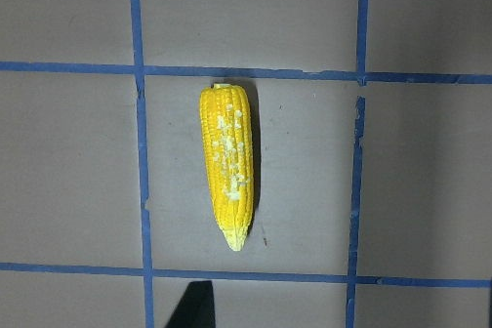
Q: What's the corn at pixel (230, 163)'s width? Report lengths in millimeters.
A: 47
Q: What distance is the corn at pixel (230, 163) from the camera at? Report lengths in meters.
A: 0.456
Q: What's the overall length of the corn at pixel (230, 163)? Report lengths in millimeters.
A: 182
